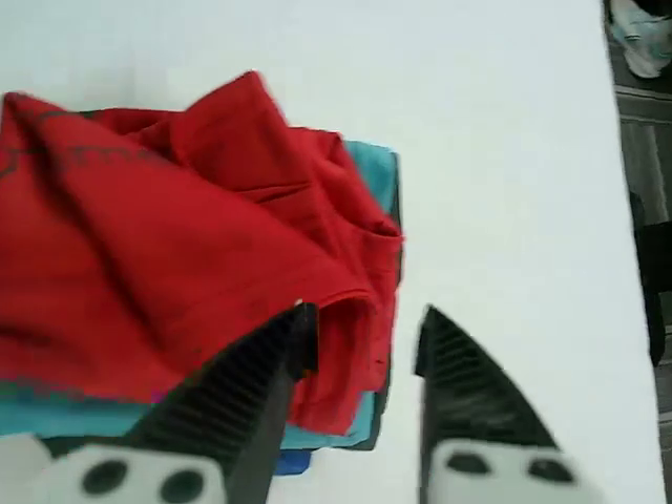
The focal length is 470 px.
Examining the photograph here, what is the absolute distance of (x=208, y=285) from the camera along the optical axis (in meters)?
0.18

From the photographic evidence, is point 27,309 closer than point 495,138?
Yes

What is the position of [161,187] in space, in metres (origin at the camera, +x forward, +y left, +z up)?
(0.181, 0.071, 0.025)

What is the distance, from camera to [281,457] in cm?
23.5

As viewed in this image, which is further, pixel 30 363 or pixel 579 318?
pixel 579 318

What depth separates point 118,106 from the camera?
26.5 cm

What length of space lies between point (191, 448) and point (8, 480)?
21.5 centimetres

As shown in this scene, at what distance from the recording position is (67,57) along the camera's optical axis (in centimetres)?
26.1

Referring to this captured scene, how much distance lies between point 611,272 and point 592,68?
6.51 inches

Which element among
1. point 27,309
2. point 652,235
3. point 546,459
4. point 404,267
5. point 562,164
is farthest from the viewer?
point 652,235

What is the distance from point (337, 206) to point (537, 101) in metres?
0.24

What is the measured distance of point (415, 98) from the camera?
1.073ft

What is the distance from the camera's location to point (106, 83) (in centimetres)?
26.5

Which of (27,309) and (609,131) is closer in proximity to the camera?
(27,309)

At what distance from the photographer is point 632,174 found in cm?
143.0

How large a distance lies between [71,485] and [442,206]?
281mm

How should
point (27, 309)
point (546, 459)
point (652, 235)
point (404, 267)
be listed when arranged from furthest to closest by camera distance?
point (652, 235) > point (404, 267) > point (27, 309) > point (546, 459)

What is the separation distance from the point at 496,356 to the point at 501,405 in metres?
0.24

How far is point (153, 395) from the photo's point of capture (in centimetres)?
18.0

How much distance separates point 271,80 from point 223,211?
0.15 meters

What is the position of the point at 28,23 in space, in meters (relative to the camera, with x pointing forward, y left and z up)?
(0.257, 0.174, 0.125)

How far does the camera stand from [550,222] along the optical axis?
1.141 ft

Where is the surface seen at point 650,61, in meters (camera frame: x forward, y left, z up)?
(1.489, -0.955, 0.601)
